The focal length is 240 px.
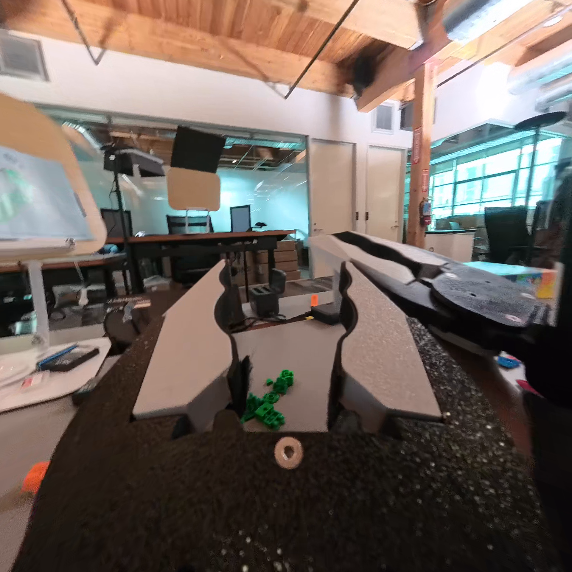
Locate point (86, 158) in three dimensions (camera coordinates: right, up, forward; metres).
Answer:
(-2.752, 1.759, 3.306)

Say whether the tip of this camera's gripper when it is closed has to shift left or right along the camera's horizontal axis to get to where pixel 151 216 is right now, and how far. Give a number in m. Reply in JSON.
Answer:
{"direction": "left", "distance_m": 1.897}

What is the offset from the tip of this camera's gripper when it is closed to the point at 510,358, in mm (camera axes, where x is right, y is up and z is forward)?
(271, -103, 138)

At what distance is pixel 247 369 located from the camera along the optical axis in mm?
297

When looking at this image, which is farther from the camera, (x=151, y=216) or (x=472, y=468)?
(x=151, y=216)

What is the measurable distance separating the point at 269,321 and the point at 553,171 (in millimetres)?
6541

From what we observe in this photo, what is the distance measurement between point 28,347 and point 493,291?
0.605 meters

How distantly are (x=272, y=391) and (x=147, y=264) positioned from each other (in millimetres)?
3966

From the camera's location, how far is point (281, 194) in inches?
159.69

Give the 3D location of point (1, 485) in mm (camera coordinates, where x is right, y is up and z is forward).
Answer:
(-200, -140, 168)

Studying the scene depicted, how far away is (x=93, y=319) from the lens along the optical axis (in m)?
2.523

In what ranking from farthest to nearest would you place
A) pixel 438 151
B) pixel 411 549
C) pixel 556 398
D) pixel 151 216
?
pixel 438 151
pixel 151 216
pixel 556 398
pixel 411 549

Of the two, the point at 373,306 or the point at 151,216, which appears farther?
the point at 151,216

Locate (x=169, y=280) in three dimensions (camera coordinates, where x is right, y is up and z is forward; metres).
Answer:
(-1.812, 0.090, 3.738)

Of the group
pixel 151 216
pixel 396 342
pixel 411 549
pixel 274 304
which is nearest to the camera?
pixel 411 549

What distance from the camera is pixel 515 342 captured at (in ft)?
0.384

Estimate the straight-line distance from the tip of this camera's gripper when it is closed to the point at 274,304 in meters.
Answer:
0.343

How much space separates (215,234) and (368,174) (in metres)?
4.060

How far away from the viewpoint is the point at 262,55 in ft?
11.129

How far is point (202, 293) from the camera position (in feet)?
0.338

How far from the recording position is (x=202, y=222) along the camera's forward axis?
2485 millimetres

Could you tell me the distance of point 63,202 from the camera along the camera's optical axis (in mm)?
362

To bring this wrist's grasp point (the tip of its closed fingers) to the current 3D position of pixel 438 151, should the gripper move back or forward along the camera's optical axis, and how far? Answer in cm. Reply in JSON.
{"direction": "forward", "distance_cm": 480.9}

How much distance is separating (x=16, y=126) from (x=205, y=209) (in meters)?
1.259

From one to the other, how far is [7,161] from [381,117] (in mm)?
5454

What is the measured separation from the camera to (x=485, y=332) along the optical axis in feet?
0.398

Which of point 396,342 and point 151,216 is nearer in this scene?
point 396,342
